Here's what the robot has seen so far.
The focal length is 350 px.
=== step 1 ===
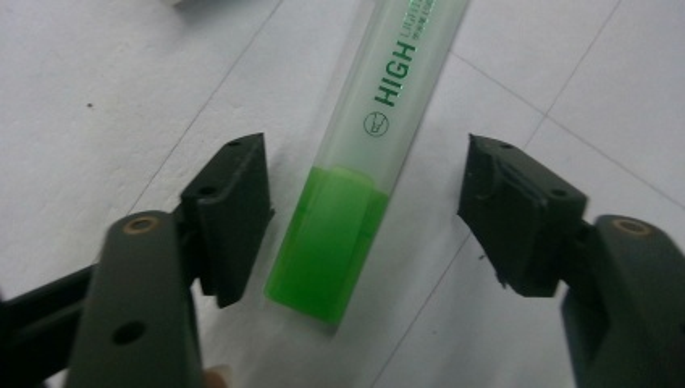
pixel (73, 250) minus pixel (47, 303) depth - 4.5 cm
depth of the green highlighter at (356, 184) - 9.7 cm
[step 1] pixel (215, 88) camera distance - 11.2 cm
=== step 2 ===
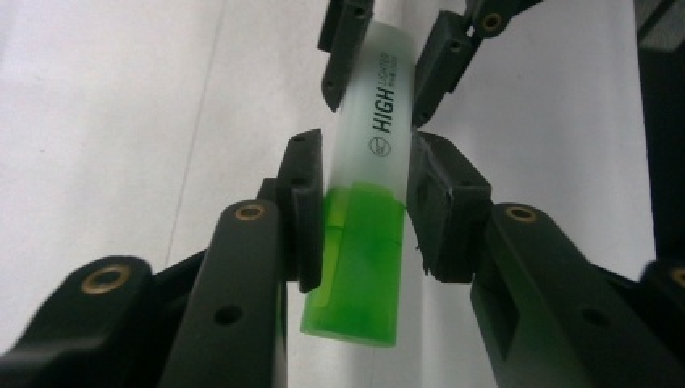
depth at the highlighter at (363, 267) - 8.8 cm
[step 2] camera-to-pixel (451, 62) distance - 11.5 cm
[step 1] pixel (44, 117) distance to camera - 11.0 cm
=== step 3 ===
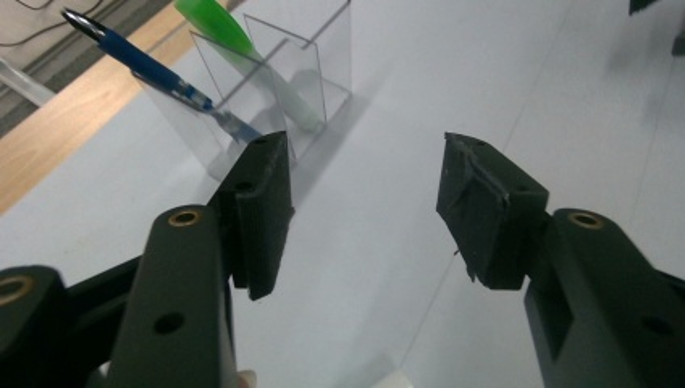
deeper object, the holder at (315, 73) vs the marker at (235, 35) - the holder
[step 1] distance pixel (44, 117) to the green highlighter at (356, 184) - 10.2 cm
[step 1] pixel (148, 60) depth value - 11.2 cm
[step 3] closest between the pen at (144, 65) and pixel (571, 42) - the pen at (144, 65)
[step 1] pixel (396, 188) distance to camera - 11.1 cm
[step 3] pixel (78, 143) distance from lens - 31.3 cm
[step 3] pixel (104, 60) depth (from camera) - 36.5 cm
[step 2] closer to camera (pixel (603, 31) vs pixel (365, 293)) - pixel (365, 293)
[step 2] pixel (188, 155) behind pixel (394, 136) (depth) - 6.6 cm
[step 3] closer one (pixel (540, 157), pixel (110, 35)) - pixel (110, 35)
